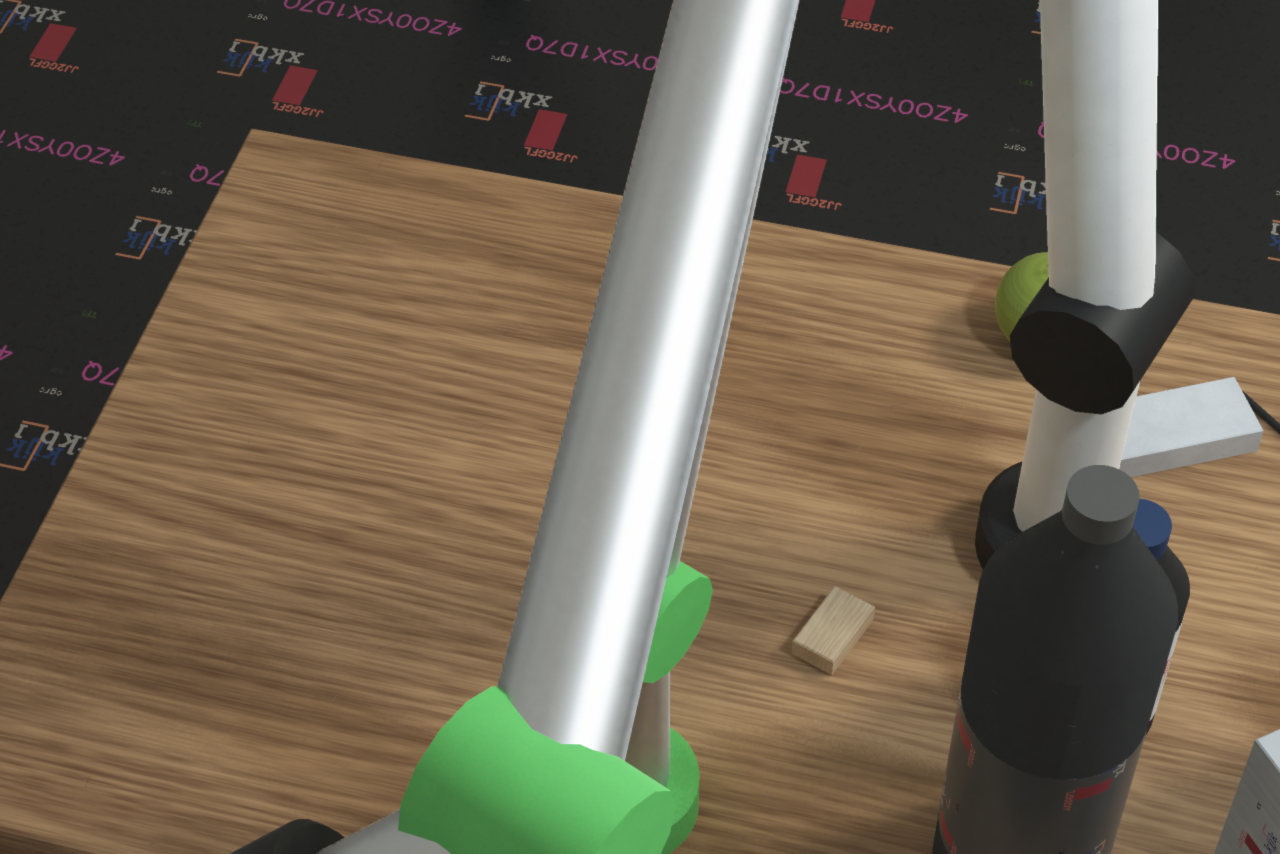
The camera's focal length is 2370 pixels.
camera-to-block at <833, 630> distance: 1.30 m
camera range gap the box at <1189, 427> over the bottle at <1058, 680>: 0.36 m
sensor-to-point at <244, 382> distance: 1.44 m
